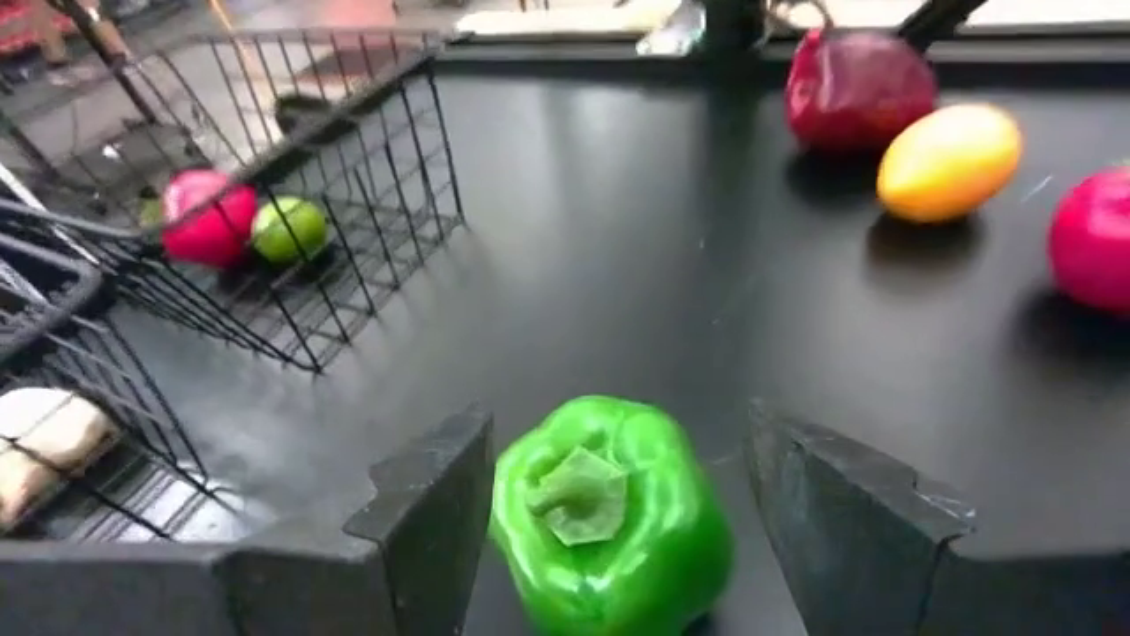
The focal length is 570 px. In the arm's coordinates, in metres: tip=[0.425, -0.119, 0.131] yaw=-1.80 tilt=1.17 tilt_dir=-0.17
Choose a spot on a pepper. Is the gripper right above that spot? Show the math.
Pepper: pixel (610, 514)
Spot straight below the gripper: (639, 568)
Gap right in the picture ≈ -0.008 m
Gap up in the picture ≈ 0.015 m
Picture right, in the arm's axes = (cos(yaw), sin(yaw)) = (cos(-1.80), sin(-1.80)) = (-0.227, -0.974)
Picture up, in the arm's axes = (-sin(yaw), cos(yaw)) = (0.974, -0.227)
Move = gap right · picture right + gap up · picture up = -0.008 · (-0.227, -0.974) + 0.015 · (0.974, -0.227) = (0.016, 0.004) m
Target = tip + move = (0.425, -0.119) + (0.016, 0.004) = (0.441, -0.115) m
Distance to move = √(0.016² + 0.004²) = 0.016 m
Lined up (within 0.02 m)? 0.016 < 0.02, so yes
